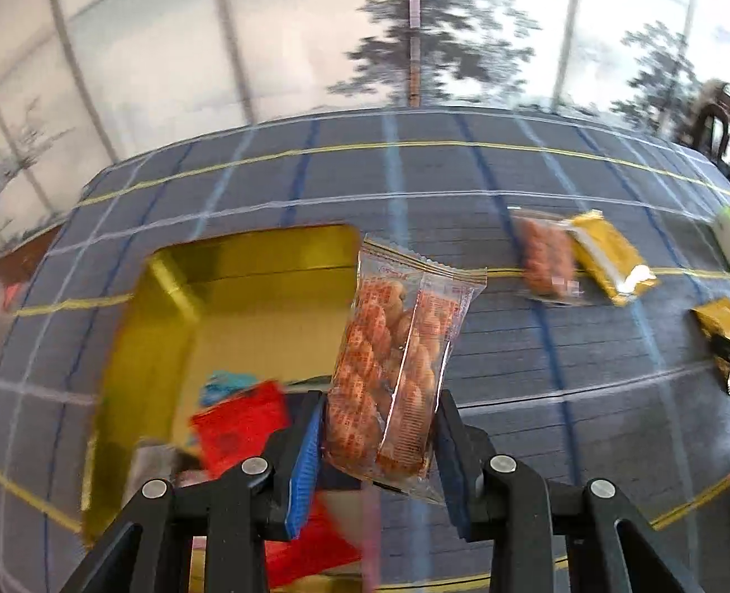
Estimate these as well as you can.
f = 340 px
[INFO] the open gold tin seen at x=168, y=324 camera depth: 25.3 cm
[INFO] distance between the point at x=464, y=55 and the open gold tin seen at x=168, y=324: 94.6 cm
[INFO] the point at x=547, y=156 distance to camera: 37.5 cm
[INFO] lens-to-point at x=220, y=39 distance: 67.7 cm
